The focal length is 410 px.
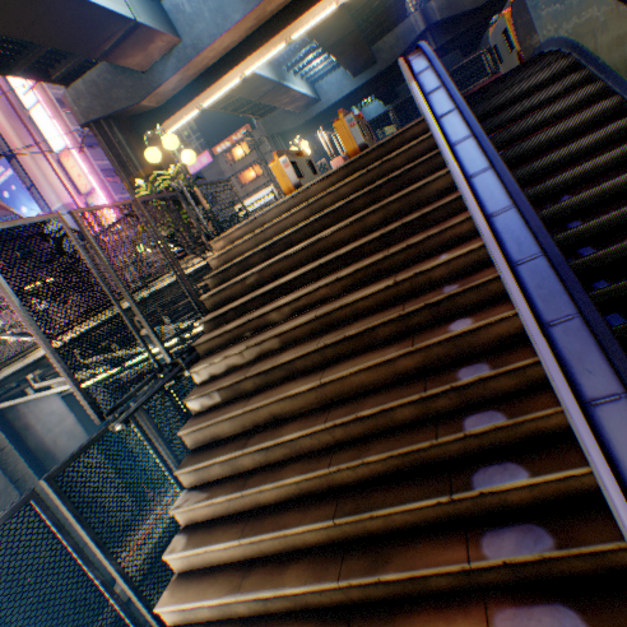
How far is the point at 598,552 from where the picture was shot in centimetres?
250

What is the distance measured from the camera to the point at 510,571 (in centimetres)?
273

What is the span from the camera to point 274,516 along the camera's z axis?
12.7ft

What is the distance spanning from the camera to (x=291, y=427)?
13.9 feet

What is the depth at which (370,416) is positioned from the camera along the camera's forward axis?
3789 mm

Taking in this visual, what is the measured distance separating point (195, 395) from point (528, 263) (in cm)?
404

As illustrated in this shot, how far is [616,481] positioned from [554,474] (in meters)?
0.71

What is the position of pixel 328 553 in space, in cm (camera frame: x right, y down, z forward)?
(13, 202, 348)

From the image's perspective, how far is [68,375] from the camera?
4343 millimetres

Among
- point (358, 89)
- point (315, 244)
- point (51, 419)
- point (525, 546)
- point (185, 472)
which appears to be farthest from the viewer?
point (358, 89)

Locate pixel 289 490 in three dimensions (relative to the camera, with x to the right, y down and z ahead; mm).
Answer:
(-224, 1694, 3968)

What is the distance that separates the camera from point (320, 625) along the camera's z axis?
3.21 m

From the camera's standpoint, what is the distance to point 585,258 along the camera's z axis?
385cm

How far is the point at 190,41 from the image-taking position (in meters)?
15.3

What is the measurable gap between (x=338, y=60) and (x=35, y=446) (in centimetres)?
2792

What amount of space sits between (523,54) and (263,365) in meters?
7.17

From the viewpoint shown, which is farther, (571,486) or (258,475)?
(258,475)

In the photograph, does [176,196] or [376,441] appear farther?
[176,196]

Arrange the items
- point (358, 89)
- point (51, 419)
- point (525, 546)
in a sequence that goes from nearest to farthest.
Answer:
point (525, 546) → point (51, 419) → point (358, 89)

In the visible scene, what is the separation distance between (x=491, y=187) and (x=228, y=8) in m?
15.6

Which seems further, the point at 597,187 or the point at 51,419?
the point at 51,419

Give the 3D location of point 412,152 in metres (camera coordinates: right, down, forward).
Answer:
(1.34, -2.20, 5.48)

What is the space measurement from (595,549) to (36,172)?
1451 inches
